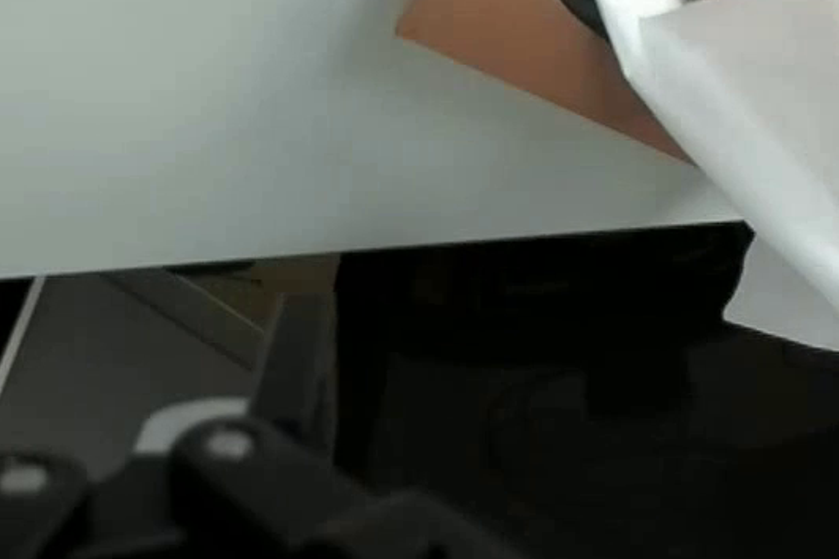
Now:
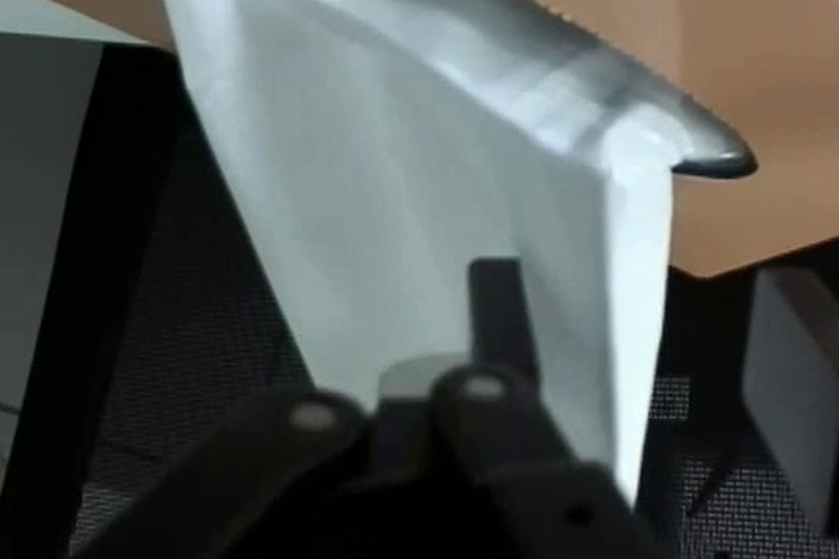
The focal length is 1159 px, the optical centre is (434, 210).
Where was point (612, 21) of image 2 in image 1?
hidden
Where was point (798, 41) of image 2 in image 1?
out of view
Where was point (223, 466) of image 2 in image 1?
on the gripper
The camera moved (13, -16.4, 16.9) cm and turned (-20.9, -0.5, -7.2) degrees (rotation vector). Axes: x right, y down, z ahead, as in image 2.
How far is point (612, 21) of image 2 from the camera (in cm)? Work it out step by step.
In image 1: hidden, so can't triangulate
Estimated depth ≈ 21.1 cm
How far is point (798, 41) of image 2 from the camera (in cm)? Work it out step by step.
In image 1: out of view, so can't triangulate
Estimated depth ≈ 21.0 cm
